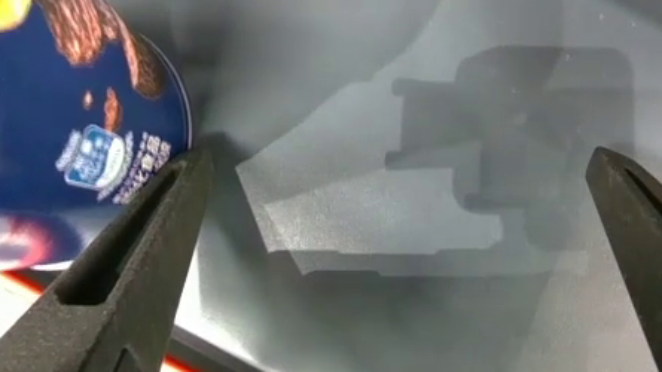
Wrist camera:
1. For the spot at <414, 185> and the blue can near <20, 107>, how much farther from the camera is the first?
60 millimeters
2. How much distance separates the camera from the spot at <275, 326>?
133 millimeters
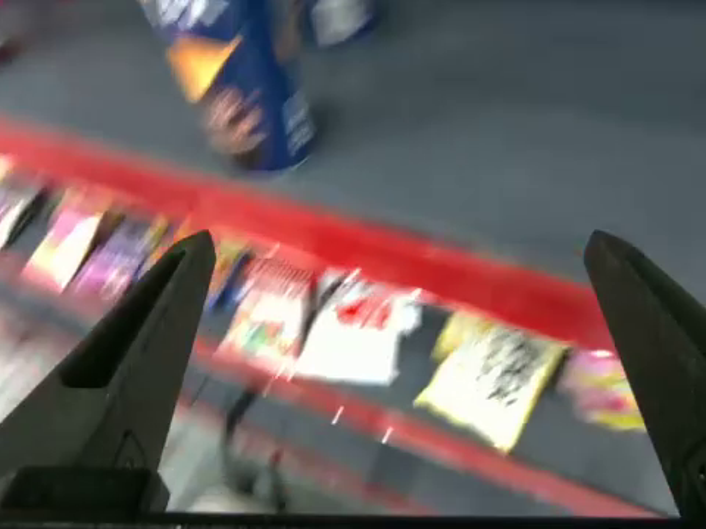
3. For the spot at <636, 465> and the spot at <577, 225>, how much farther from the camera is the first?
301 millimeters
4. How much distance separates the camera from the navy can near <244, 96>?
263 millimeters
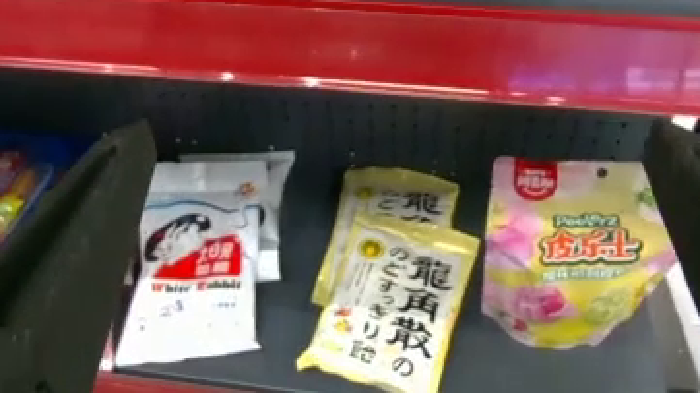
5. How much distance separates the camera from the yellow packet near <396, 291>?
637 millimeters
